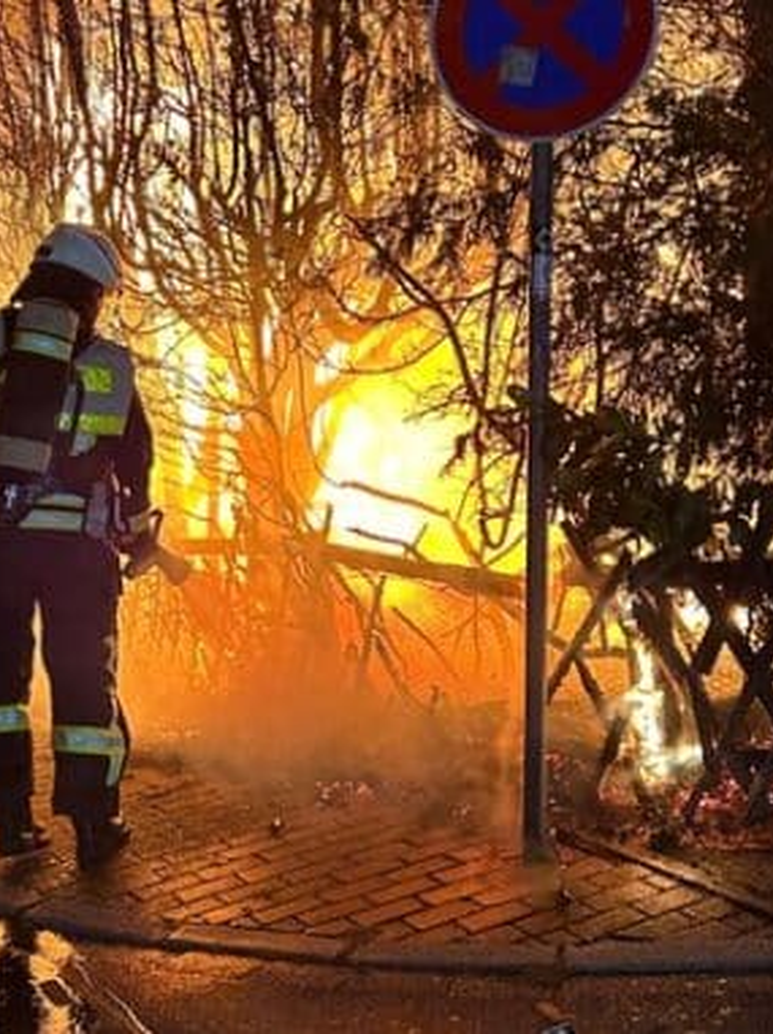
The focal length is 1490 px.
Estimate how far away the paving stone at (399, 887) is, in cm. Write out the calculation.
Edge pixels: (369, 896), (436, 880)
Actual size ≈ 22.7 cm
Size in the image = √((436 − 369)² + (896 − 880)²) = 69 px
Depth = focal length × actual size / size in the image = 1490 × 22.7 / 69 = 490.2 cm
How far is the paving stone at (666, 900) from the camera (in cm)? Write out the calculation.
Edge pixels: (645, 909), (692, 892)
Actual size ≈ 15.5 cm
Size in the image = √((692 − 645)² + (909 − 892)²) = 50 px
Depth = focal length × actual size / size in the image = 1490 × 15.5 / 50 = 461.9 cm
